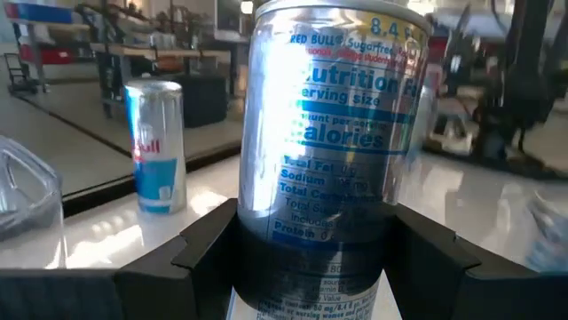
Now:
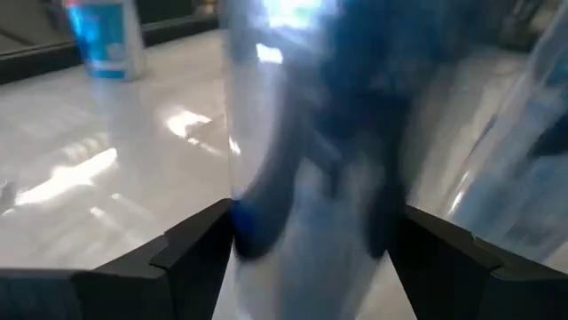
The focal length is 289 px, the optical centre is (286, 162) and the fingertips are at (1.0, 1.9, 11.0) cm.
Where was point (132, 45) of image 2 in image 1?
[178, 189]
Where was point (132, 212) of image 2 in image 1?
out of view
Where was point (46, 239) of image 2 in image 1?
out of view
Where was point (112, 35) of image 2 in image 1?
[165, 181]
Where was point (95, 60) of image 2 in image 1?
[149, 199]
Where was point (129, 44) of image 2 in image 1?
[176, 186]
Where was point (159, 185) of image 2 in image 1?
out of view
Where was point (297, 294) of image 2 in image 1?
out of view
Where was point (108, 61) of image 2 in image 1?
[158, 200]
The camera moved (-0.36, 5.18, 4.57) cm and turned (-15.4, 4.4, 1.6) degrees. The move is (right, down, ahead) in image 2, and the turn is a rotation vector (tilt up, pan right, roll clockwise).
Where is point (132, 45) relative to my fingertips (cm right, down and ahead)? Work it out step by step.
In image 1: (178, 189)
Lens distortion: small
With the camera's turn undone = (178, 189) rotated by (15.4, -4.4, -1.6) degrees = (150, 114)
Shift in y = 114 − 45 = 69 px
Pixels from centre = 114 − 162 = -48 px
Depth = (focal length × move down − pixels from centre × move ahead) ÷ shift = (289 × 5.18 − (-48) × 4.57) ÷ 69 = (1497.02 − (-219.36)) ÷ 69 = 1716.38 ÷ 69 = 24.9 cm
Right of the camera ≈ -13.4 cm
Down from the camera ≈ -10.2 cm
From the fingertips = (right, down, depth) − fingertips = (-13.4, -10.2, 24.9) − (1.0, 1.9, 11.0) = (-14.4, -12.1, 13.9) cm
Between the fingers? no
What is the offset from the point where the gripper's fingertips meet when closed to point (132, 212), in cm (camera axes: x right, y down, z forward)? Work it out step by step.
In image 1: out of view, so can't triangulate
Estimated depth ≈ 15.0 cm
Right of the camera = (x − centre x) × depth ÷ focal length = (132 − 286) × 15.0 ÷ 289 = -8.0 cm
Down from the camera = (y − centre y) × depth ÷ focal length = (212 − 162) × 15.0 ÷ 289 = 2.6 cm
From the fingertips = (right, down, depth) − fingertips = (-8.0, 2.6, 15.0) − (1.0, 1.9, 11.0) = (-9.0, 0.7, 4.0) cm
Between the fingers? no
